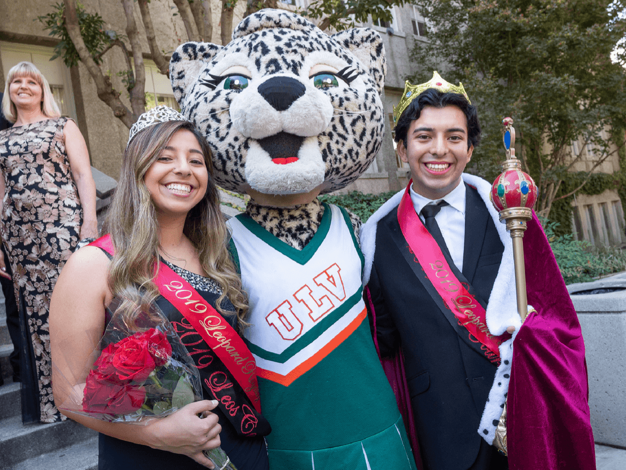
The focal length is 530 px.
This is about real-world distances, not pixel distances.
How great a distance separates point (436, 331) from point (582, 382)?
55 cm

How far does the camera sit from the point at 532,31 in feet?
36.9

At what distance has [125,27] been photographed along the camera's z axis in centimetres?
898

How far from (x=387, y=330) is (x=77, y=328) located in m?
1.23

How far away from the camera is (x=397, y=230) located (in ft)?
7.55

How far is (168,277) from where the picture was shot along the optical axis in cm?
182

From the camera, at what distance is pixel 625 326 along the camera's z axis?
3.91 m

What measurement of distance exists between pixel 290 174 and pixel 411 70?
519 inches

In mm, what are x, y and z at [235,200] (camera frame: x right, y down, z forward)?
(-846, -374, 5792)

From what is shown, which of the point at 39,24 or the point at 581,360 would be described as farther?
the point at 39,24

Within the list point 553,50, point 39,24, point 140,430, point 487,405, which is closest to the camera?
point 140,430

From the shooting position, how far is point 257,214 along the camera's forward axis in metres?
2.29

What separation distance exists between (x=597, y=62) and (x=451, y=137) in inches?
440

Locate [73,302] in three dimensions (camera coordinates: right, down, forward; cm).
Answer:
(-75, 21, 167)

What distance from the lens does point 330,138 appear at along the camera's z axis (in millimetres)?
2204

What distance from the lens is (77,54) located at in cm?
678

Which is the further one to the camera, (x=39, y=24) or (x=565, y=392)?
(x=39, y=24)

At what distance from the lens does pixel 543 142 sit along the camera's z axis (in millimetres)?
13982

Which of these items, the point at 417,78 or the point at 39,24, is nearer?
the point at 39,24

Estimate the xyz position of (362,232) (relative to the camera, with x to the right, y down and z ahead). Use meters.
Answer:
(0.22, -0.01, 2.39)

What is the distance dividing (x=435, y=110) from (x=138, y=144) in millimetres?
1212

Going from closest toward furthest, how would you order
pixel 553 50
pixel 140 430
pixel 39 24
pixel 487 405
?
pixel 140 430, pixel 487 405, pixel 39 24, pixel 553 50

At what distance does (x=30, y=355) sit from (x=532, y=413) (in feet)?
9.82
